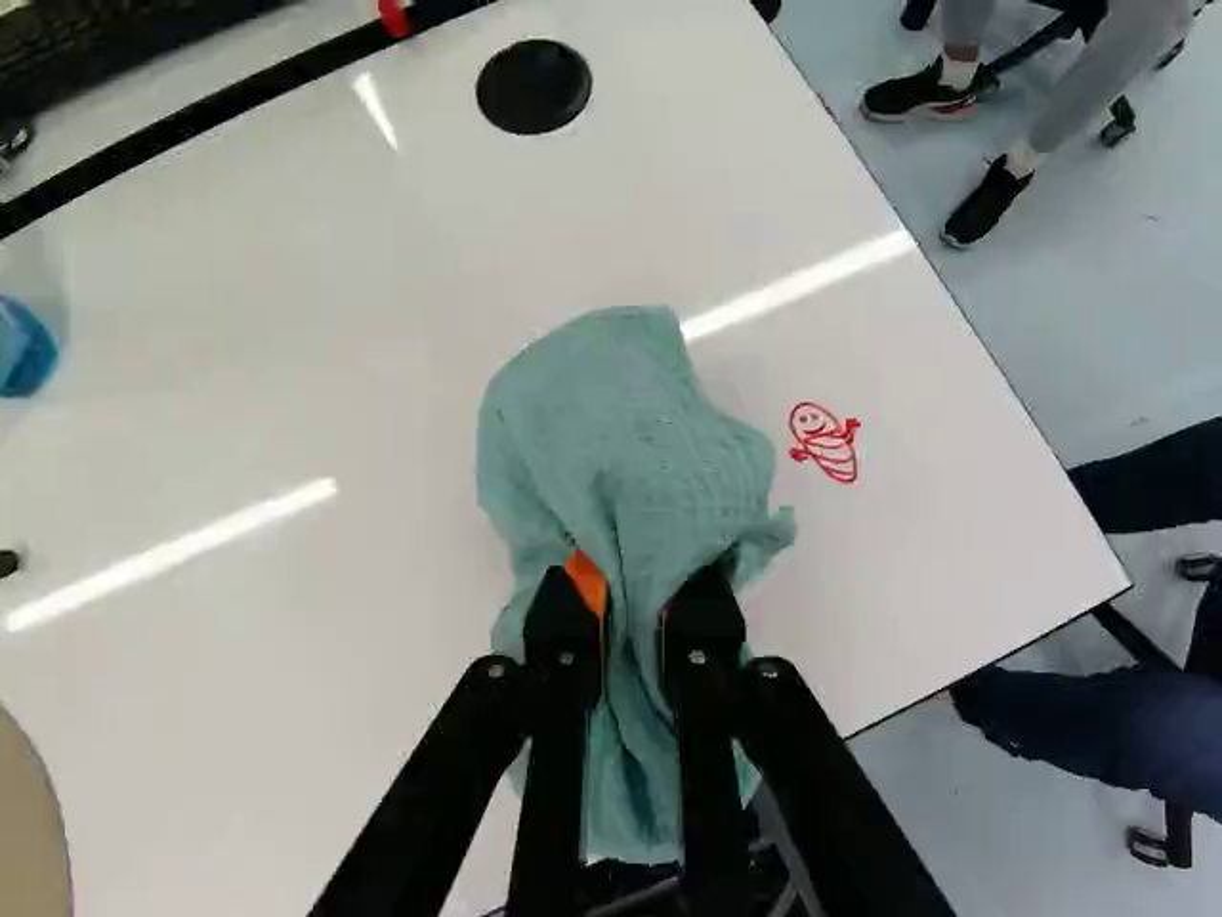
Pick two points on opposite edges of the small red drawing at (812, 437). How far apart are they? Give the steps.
True size ≈ 4.4 cm
Edge pixels: (790, 429), (855, 453)
Size in the image = sqrt((855 - 790)^2 + (453 - 429)^2) = 69 px
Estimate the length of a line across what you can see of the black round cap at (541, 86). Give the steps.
True size ≈ 8.9 cm
Edge pixels: (478, 86), (590, 86)
Size in the image = 590 - 478 = 112 px
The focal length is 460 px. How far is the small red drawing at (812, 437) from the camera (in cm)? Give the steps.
Depth = focal length * true size / size in the image = 460 * 4.4 / 69 = 29.3 cm
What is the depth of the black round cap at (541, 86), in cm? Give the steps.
Depth = focal length * true size / size in the image = 460 * 8.9 / 112 = 36.6 cm
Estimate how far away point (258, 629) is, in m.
0.290
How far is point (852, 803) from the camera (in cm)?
9.1
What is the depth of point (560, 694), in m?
0.118
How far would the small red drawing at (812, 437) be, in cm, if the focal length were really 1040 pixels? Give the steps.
Depth = focal length * true size / size in the image = 1040 * 4.4 / 69 = 66.3 cm
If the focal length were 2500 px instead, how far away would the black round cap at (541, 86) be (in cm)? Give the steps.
Depth = focal length * true size / size in the image = 2500 * 8.9 / 112 = 198.7 cm
